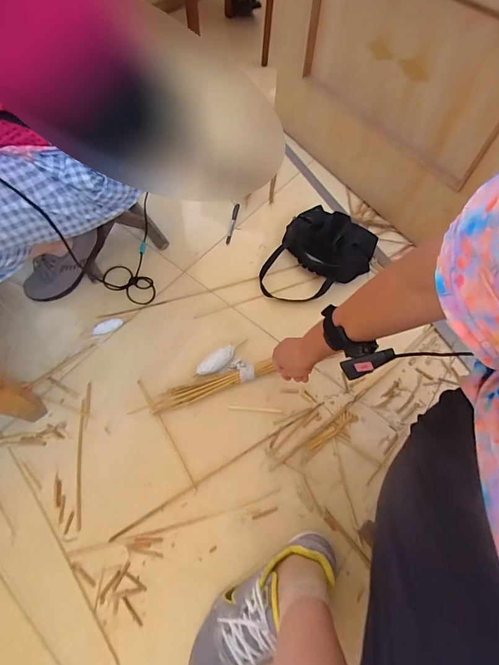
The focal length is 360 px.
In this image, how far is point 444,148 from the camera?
0.711 meters

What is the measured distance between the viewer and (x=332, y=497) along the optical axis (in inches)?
25.28

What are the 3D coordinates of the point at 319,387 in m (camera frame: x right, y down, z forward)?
(0.139, 0.104, 0.734)

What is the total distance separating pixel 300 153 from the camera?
105.6cm

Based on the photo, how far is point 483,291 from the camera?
0.217 meters

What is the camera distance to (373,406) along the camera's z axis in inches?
28.19

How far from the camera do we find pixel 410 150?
2.500 ft

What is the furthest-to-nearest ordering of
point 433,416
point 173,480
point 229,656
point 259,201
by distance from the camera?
point 259,201
point 173,480
point 229,656
point 433,416

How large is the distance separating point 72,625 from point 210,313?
54.3cm

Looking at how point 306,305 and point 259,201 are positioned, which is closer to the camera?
point 306,305

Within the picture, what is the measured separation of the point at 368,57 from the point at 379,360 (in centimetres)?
74.9

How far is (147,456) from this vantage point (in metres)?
0.668

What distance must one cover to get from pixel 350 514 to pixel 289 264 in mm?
507

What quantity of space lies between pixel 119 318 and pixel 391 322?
1.861 feet

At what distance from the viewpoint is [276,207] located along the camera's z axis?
37.65 inches

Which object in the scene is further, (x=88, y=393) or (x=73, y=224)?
(x=88, y=393)

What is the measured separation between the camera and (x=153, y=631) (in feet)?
1.860

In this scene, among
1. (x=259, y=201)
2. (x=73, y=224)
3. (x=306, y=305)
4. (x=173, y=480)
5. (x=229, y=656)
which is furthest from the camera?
(x=259, y=201)

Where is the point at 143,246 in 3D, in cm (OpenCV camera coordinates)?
(-25.1, -20.6, 82.8)

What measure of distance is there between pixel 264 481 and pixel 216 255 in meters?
0.510

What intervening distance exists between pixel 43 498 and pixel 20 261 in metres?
0.404

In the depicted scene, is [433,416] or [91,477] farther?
[91,477]

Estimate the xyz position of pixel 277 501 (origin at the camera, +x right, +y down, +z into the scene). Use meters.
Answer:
(0.045, 0.278, 0.641)
